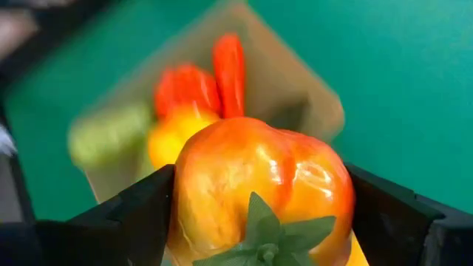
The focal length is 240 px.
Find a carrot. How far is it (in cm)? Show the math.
Pixel: (230, 72)
Edge pixels: (215, 77), (244, 74)
Size in the image = sqrt((244 - 215)^2 + (77 - 74)^2) = 29 px
Actual size: about 3.5 cm
Distance from the camera = focal length * actual size / size in the image = 240 * 3.5 / 29 = 29.0 cm
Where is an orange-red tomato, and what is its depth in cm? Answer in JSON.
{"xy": [260, 193], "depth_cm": 7.7}
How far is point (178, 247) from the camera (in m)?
0.085
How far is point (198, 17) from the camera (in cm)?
36.8
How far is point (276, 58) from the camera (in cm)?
30.3
